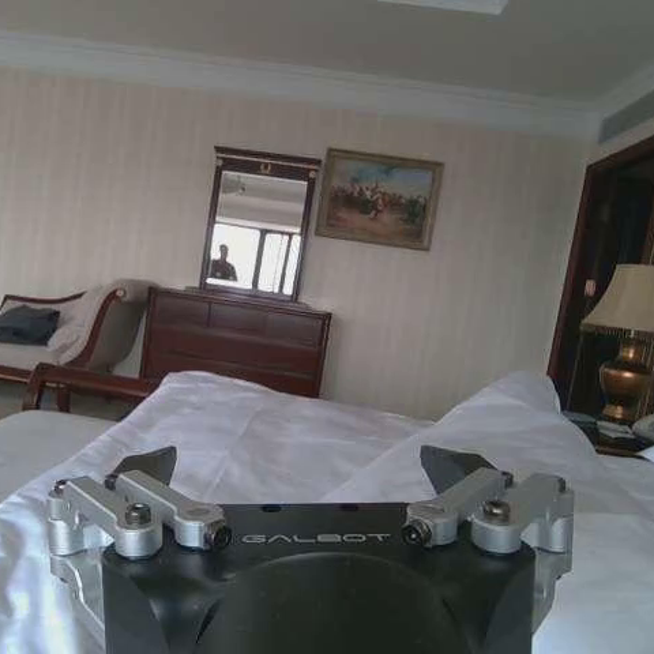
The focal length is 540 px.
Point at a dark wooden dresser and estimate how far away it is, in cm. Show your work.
Pixel: (270, 344)
Edges: (146, 332), (325, 351)
Span in the image = √((325 − 146)² + (351 − 332)²) = 180 px
True span ≈ 113.4 cm
Depth = focal length × true span ÷ span in the image = 540 × 113.4 ÷ 180 = 340.2 cm
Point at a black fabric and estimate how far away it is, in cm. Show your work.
Pixel: (25, 326)
Edges: (21, 305), (21, 344)
Span in the image = 344 − 305 = 39 px
True span ≈ 25.6 cm
Depth = focal length × true span ÷ span in the image = 540 × 25.6 ÷ 39 = 354.5 cm
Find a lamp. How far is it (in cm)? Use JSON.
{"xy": [639, 309], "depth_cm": 231.6}
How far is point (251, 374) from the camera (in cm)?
337.9
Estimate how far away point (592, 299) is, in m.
3.492
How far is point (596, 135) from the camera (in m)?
3.539
